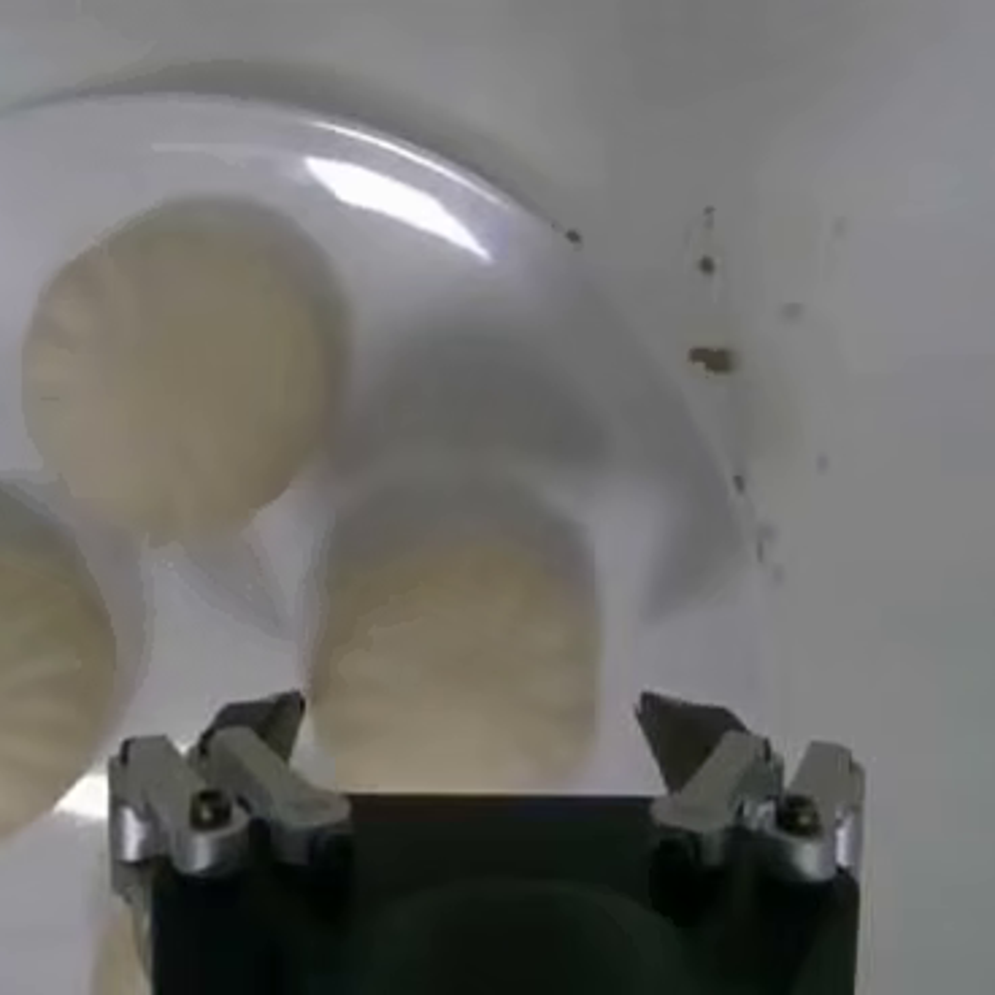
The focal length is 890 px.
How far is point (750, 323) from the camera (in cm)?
27.3
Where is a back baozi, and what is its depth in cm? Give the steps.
Position in the image: (458, 636)
Endpoints: (312, 665), (596, 665)
Apparent size = 596 − 312 = 284 px
Physical size ≈ 7.9 cm
Distance from the camera = focal length × physical size / apparent size = 890 × 7.9 / 284 = 24.8 cm
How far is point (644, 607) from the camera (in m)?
0.249
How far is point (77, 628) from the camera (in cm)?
23.5
